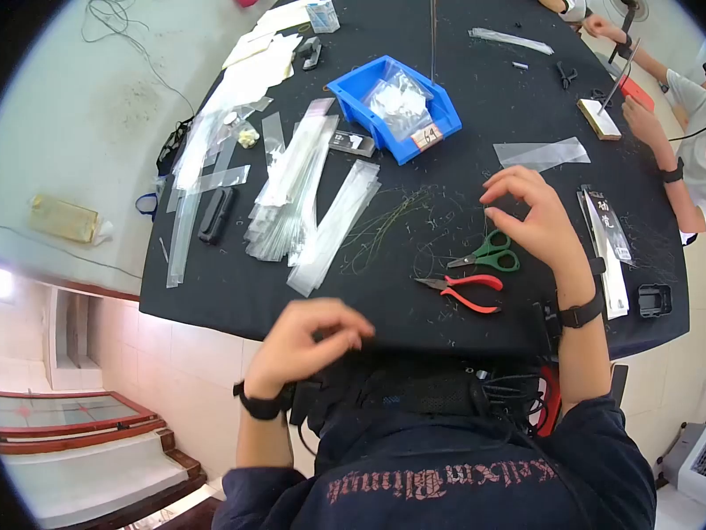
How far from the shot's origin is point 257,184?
17.57 inches

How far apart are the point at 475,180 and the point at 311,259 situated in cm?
26.9

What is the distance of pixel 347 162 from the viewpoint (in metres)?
0.41

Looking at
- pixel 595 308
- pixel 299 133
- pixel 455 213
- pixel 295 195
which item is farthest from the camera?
pixel 299 133

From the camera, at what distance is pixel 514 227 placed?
0.843ft

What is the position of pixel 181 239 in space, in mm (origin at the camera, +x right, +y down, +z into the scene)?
(-339, -56, 456)

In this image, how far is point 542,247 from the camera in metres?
0.24

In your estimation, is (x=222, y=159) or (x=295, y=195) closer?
(x=295, y=195)

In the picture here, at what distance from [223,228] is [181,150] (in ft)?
1.02

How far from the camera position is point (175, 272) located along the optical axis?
0.44m

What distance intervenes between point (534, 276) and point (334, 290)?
277mm

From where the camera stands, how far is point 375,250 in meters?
0.37

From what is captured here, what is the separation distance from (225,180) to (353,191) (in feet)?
0.85

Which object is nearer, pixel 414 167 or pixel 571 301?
pixel 571 301

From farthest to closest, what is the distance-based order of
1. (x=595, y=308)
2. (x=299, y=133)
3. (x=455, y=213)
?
(x=299, y=133) → (x=455, y=213) → (x=595, y=308)

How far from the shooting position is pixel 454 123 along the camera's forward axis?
0.35m

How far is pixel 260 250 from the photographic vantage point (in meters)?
0.39

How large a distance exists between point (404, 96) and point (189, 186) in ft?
1.47

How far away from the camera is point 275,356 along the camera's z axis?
26.1 centimetres

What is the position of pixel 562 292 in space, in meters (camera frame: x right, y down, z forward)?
(0.237, 0.028, 0.240)

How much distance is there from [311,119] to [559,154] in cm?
44.4

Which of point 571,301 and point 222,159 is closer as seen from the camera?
point 571,301

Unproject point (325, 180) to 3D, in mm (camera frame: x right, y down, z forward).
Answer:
(-44, -133, 415)
